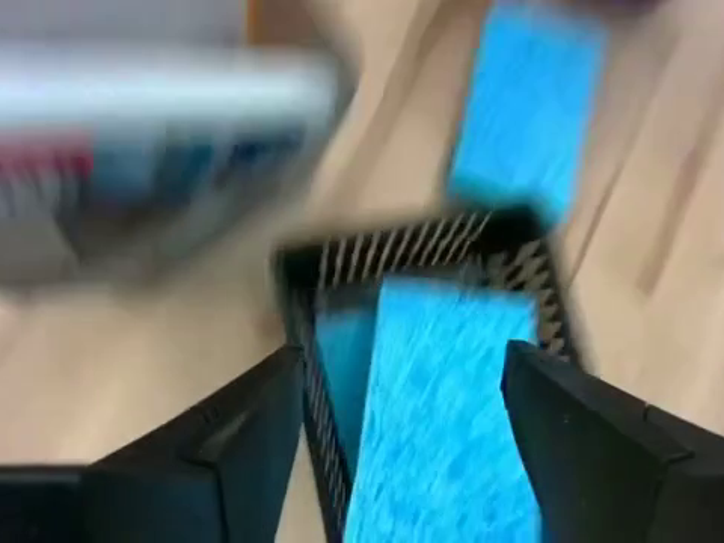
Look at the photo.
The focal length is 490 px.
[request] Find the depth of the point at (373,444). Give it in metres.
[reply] about 0.176 m
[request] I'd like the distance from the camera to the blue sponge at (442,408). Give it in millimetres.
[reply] about 180 mm
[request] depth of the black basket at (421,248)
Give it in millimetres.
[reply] about 220 mm
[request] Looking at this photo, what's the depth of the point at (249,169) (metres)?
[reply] about 0.181 m
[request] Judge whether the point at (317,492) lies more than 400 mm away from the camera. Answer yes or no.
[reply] no
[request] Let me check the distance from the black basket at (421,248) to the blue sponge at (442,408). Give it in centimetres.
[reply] about 7.3 cm
